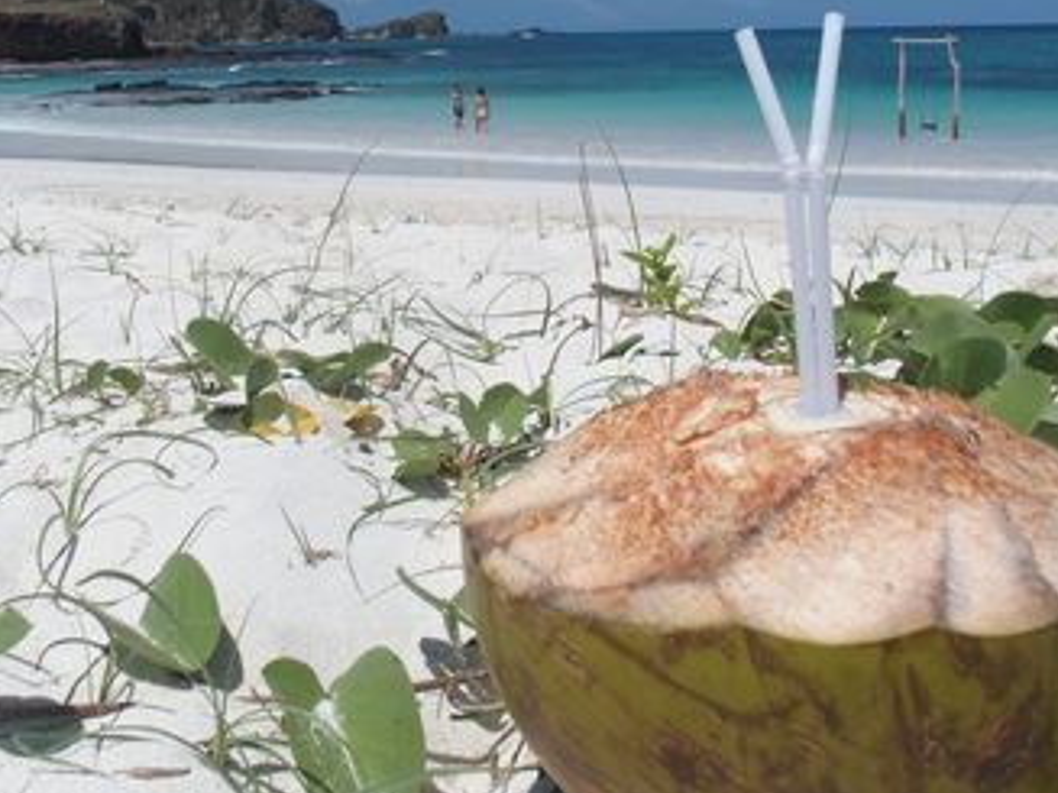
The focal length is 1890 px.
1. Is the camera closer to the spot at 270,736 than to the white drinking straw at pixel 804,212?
No.
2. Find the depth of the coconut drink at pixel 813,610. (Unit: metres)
0.468 m.
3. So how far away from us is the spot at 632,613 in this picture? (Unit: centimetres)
It's 48.5 cm away.
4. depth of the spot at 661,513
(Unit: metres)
It's roughly 0.508 m from the lens.
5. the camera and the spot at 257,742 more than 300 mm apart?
Yes.
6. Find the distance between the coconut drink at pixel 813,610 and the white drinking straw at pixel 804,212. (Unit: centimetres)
Approximately 10.2 cm.
